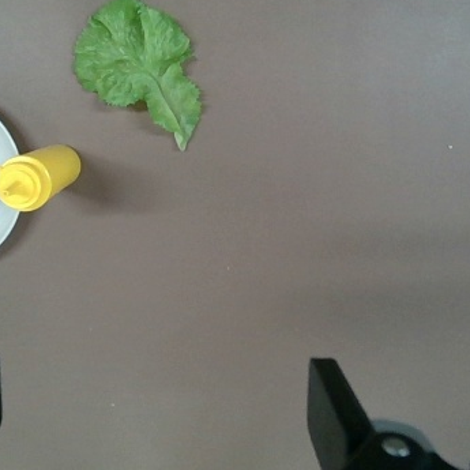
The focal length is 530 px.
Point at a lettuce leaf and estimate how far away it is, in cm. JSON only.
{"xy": [138, 66], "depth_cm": 55.6}
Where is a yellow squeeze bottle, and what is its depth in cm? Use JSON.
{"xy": [38, 179], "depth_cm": 43.3}
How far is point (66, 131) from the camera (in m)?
0.579
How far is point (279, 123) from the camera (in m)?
0.582
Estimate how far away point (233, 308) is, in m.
0.608
